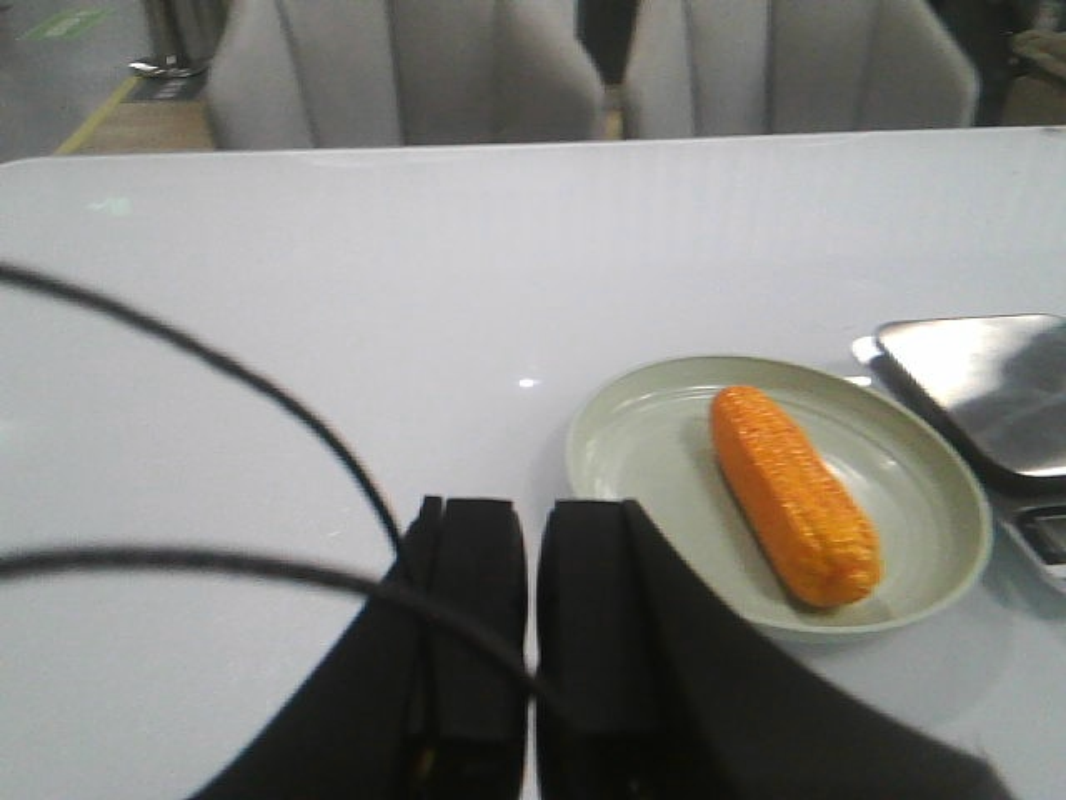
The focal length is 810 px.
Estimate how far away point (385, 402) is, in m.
0.498
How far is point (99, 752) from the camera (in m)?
0.311
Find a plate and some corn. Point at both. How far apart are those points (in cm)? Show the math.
Plate: at (638, 442), depth ≈ 44.5 cm
Corn: at (816, 537), depth ≈ 34.5 cm
Offset in the image plane ≈ 6.9 cm
Depth offset = 44.5 - 34.5 = 10.0 cm
Total distance = √(offset in the image plane² + depth offset²) = √(6.9² + 10.0²) = 12.1 cm
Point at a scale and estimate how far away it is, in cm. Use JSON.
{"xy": [983, 379], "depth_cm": 45.5}
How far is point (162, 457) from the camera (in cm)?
45.4
